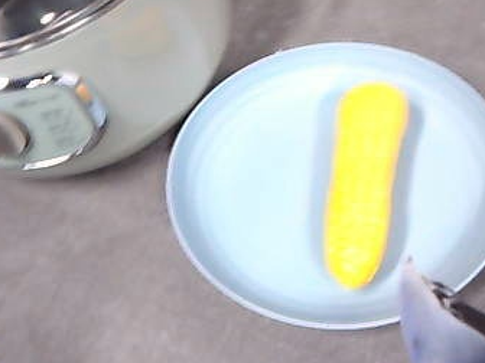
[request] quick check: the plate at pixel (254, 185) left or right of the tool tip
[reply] right
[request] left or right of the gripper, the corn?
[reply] right
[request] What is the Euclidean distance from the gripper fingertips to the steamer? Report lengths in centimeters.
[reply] 26.1
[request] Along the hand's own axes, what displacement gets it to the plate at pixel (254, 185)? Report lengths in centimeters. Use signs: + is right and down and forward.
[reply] [4.9, 9.0, 26.9]
